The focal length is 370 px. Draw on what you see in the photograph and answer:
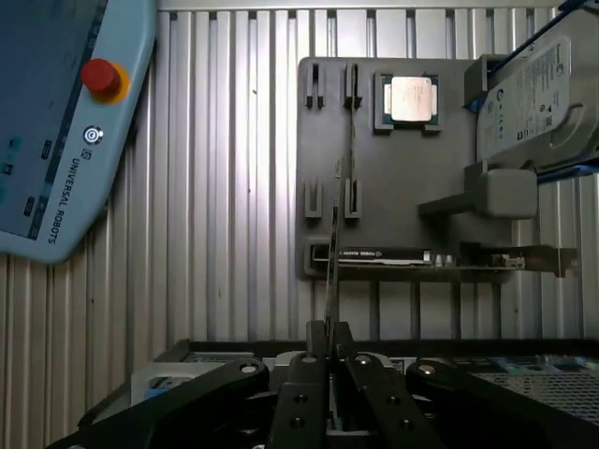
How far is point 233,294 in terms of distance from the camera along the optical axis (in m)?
0.360

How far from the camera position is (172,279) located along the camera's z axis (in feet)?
1.186

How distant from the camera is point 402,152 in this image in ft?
1.165

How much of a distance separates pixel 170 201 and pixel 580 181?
0.408m

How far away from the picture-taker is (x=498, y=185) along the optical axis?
0.216 meters

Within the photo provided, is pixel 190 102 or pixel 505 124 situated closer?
pixel 505 124

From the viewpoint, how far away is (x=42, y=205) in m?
0.334

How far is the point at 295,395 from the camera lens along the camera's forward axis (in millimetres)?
89

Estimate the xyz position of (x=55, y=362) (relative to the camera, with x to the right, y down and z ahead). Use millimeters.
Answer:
(-239, 132, 358)

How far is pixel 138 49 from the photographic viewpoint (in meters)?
0.331

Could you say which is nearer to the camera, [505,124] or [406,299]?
[505,124]

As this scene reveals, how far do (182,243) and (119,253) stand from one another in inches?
2.54

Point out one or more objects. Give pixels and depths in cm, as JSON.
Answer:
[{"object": "power symbol", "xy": [91, 134], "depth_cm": 32.8}, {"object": "expansion card", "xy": [393, 257], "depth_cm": 28.0}, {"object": "hard drive", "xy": [538, 94], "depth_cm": 26.1}, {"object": "pale blue teach pendant", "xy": [56, 112], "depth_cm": 33.3}]

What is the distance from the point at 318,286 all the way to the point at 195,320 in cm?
12.5

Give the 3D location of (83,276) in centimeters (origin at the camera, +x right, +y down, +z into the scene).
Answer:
(-21.3, 4.7, 36.2)

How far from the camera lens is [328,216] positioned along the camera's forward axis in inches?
13.92

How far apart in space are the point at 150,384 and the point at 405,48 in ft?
1.211
